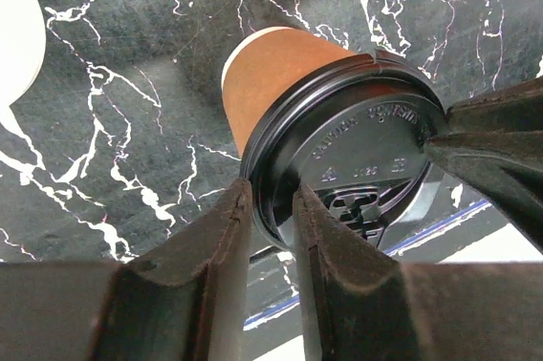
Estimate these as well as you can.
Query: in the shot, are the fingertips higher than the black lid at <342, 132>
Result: No.
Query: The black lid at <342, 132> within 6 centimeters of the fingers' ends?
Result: Yes.
